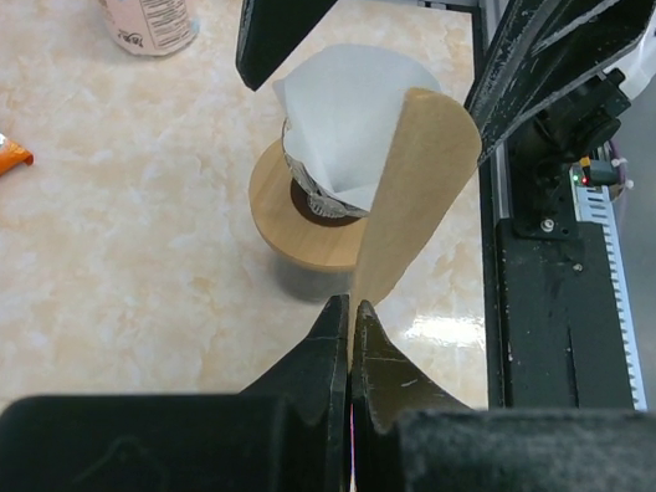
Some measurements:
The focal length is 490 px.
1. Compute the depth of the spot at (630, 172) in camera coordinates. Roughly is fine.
549 mm.
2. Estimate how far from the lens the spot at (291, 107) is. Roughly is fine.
258 mm.
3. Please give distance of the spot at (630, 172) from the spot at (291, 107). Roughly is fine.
473 mm.
